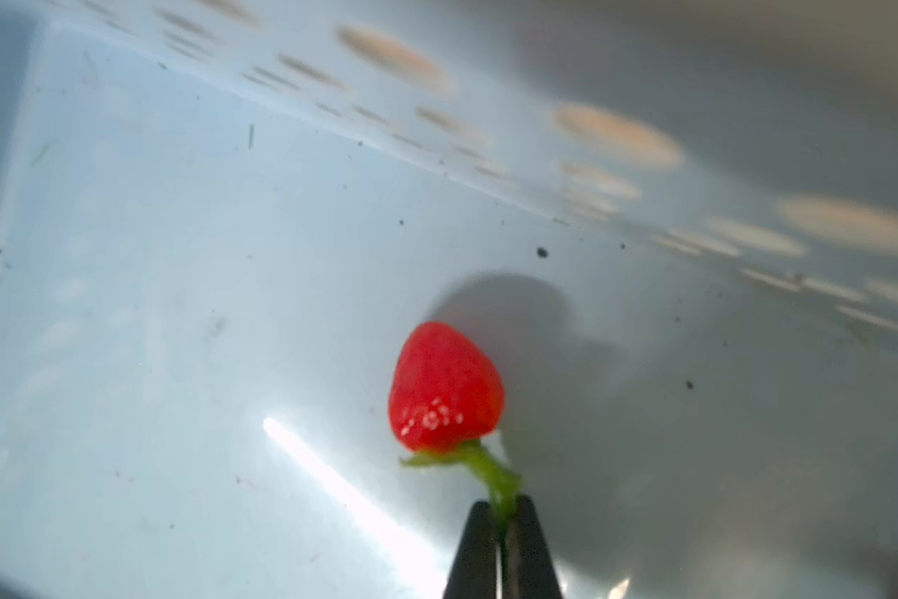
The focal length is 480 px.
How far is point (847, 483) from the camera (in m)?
0.091
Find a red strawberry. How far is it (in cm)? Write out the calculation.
Pixel: (447, 399)
Opposite edges: (394, 379), (504, 406)
Size in pixels = sqrt((504 - 394)**2 + (406 - 379)**2) = 113 px
Physical size ~ 2.2 cm
Distance = focal length * physical size / size in pixels = 480 * 2.2 / 113 = 9.3 cm
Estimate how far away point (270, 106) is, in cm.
10.3
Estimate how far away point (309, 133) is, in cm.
10.2
